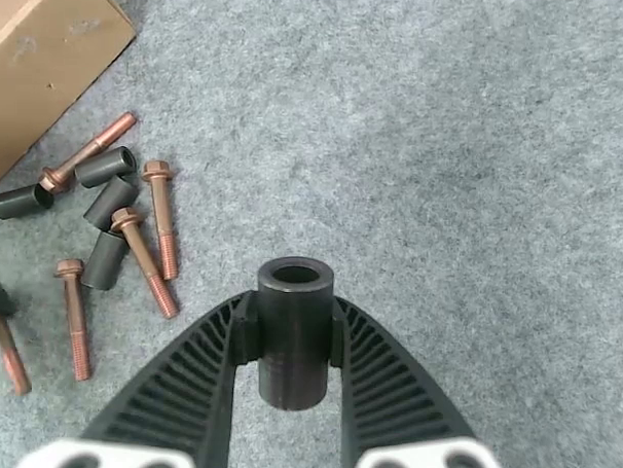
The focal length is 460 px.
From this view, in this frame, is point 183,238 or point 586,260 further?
point 183,238

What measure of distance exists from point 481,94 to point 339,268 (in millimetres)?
134

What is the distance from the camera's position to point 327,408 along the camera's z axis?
25.8cm

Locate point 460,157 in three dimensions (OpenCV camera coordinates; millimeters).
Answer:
(87, -44, 269)

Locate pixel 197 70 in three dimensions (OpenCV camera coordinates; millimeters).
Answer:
(-78, -112, 320)

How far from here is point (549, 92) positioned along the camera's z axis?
0.27 meters

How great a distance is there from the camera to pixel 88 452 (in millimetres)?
74

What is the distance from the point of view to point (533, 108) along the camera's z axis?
26.6 cm

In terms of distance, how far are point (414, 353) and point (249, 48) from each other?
0.732ft

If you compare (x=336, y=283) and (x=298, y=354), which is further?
(x=336, y=283)

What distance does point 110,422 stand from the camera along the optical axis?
83mm

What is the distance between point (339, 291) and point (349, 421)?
18.2 centimetres

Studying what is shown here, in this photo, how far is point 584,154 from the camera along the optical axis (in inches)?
10.06

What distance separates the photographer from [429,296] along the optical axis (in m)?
0.26

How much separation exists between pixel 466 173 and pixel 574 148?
0.06 meters

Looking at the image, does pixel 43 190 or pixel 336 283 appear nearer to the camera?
pixel 336 283

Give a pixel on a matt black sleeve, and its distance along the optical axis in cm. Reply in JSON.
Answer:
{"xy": [294, 370], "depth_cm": 12.5}

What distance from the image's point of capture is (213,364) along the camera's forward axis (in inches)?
4.01
